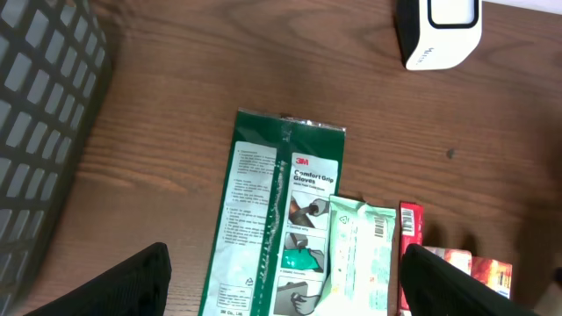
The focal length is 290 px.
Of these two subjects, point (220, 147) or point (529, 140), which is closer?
point (220, 147)

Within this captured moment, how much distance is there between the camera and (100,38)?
0.301 metres

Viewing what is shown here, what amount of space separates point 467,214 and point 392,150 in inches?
5.05

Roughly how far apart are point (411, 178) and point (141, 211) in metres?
0.332

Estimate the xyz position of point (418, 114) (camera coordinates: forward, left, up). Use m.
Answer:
(0.395, -0.188, 0.061)

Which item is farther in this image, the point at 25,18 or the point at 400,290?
the point at 400,290

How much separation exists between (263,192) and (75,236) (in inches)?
8.26

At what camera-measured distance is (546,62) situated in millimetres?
446

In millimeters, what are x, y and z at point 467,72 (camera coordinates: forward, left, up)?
(423, -276, 129)

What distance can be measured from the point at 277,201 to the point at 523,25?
0.495 meters

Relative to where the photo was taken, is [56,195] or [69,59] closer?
[69,59]

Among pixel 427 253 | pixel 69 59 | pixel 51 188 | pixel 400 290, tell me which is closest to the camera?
pixel 427 253

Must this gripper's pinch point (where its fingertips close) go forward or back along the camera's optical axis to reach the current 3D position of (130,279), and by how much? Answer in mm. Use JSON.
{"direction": "back", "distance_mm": 21}

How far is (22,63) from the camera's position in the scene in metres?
0.201

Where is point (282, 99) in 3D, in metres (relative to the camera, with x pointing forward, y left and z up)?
(0.374, 0.001, 0.077)

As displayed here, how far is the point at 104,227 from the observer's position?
0.312 metres

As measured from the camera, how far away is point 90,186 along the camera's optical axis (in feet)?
1.049

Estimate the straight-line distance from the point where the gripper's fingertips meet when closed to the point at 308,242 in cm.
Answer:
23.7

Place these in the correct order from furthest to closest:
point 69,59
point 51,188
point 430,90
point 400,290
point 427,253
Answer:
point 430,90
point 400,290
point 51,188
point 69,59
point 427,253

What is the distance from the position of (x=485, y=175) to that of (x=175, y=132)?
0.413 m

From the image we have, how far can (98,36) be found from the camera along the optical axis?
29.6cm

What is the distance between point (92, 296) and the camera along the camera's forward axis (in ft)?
0.201

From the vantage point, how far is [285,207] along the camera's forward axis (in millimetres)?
331

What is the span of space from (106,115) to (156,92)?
6.4 cm

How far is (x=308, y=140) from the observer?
36.0cm

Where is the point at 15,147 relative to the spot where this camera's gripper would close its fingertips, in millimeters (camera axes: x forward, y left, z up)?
(116, 199, 41)

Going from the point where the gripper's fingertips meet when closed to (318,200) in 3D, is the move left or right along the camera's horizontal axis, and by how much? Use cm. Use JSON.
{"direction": "right", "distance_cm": 4.2}
